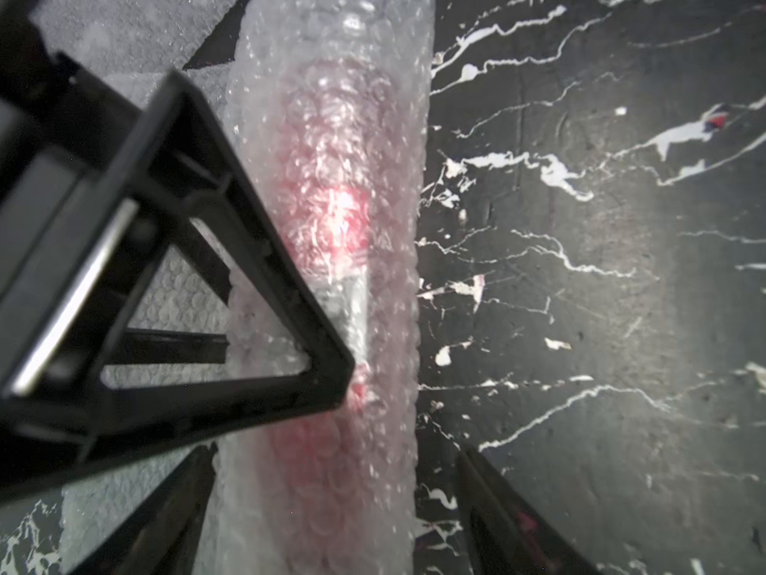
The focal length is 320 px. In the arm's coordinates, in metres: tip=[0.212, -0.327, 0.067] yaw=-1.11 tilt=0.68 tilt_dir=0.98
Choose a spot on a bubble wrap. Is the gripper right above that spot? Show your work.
Bubble wrap: pixel (114, 34)
Where the gripper would land: (381, 412)
Offset right in the image ≈ -0.191 m
Offset up in the image ≈ 0.232 m
Image right, in the arm's axes = (cos(yaw), sin(yaw)) = (cos(-1.11), sin(-1.11)) = (0.445, -0.896)
Image up, in the arm's axes = (-sin(yaw), cos(yaw)) = (0.896, 0.445)
Move = offset right · image right + offset up · image up = -0.191 · (0.445, -0.896) + 0.232 · (0.896, 0.445) = (0.123, 0.274) m
Goal = tip + move = (0.212, -0.327) + (0.123, 0.274) = (0.335, -0.053) m
Distance to move = √(0.123² + 0.274²) = 0.300 m
Lined up (within 0.02 m)? 0.300 ≥ 0.02, so no
